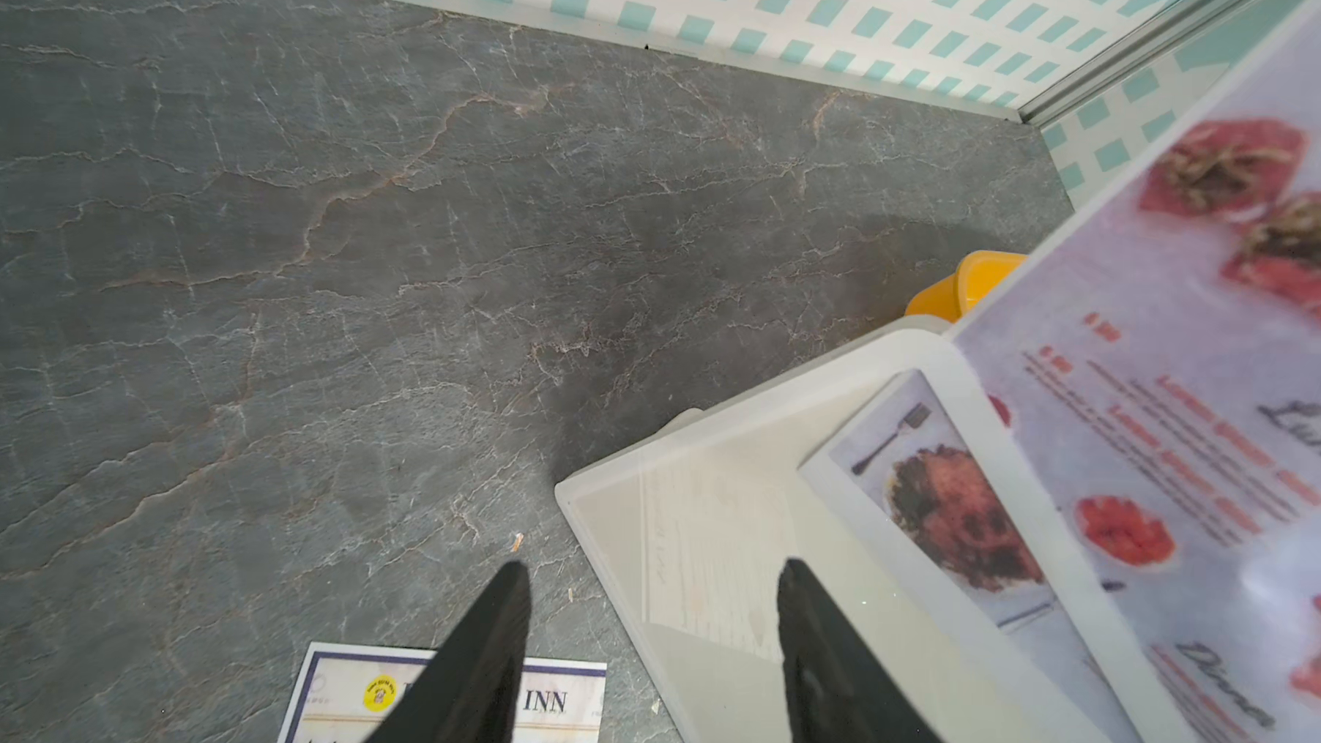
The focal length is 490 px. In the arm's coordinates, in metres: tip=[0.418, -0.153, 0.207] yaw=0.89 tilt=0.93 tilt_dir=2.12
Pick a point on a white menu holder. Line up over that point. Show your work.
White menu holder: pixel (690, 514)
Going straight down, the gripper lands at: (503, 551)
Offset right in the image ~ 0.058 m
Offset up in the image ~ 0.015 m
Image right, in the arm's axes = (cos(yaw), sin(yaw)) = (cos(0.89), sin(0.89)) = (0.629, 0.777)
Image up, in the arm's axes = (-sin(yaw), cos(yaw)) = (-0.777, 0.629)
Move = offset right * image right + offset up * image up = 0.058 * (0.629, 0.777) + 0.015 * (-0.777, 0.629) = (0.025, 0.055) m
New position = tip + move = (0.418, -0.153) + (0.025, 0.055) = (0.443, -0.098) m
Length of the move = sqrt(0.025**2 + 0.055**2) = 0.060 m
Lined up already (within 0.02 m)? 0.060 >= 0.02, so no
